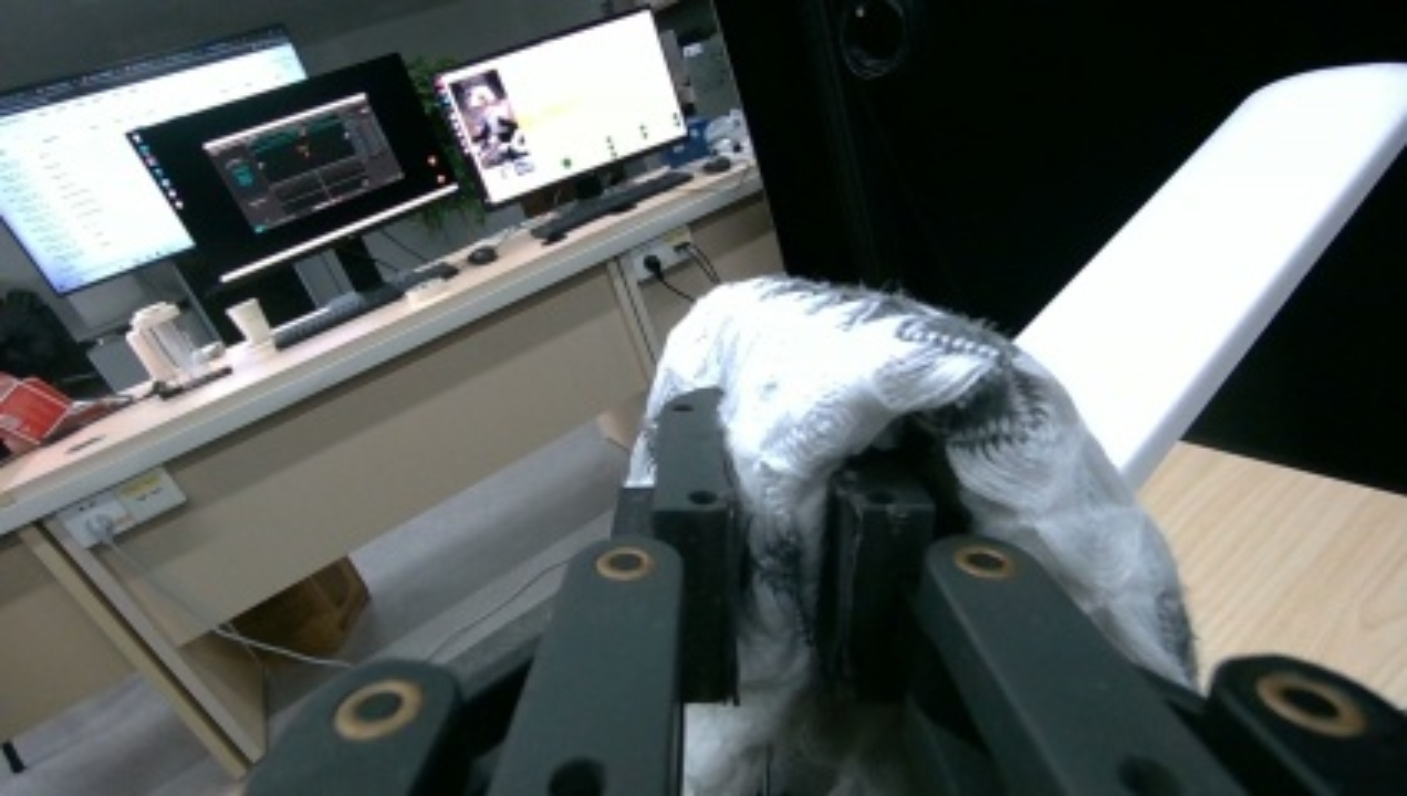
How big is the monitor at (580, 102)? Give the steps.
Real size ≈ 58.8 cm
Edge pixels: (460, 142), (668, 73)
Size in the image = √((668 - 460)² + (142 - 73)²) = 219 px
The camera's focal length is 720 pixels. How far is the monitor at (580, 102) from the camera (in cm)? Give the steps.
Distance = focal length · real size / size in the image = 720 · 58.8 / 219 = 193.3 cm
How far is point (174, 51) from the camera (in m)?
3.967
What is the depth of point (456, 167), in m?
1.878
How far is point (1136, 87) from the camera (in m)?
1.088
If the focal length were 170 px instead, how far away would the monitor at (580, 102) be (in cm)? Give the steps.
Distance = focal length · real size / size in the image = 170 · 58.8 / 219 = 45.6 cm
